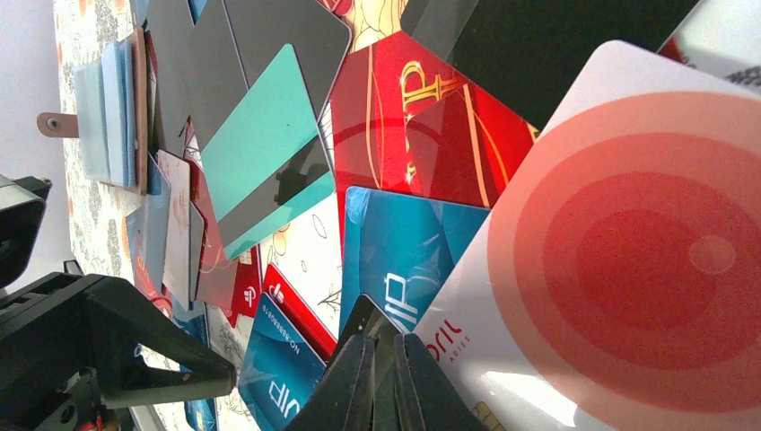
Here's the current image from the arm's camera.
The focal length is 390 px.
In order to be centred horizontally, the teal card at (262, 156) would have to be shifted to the right.
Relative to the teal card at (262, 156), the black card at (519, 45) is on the right in the image.
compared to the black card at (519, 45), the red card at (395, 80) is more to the left in this shot.
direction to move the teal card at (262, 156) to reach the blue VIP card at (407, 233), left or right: right
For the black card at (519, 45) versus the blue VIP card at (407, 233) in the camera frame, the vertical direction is up.
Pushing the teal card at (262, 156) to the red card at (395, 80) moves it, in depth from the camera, closer
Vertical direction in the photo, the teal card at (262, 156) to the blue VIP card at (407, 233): down.
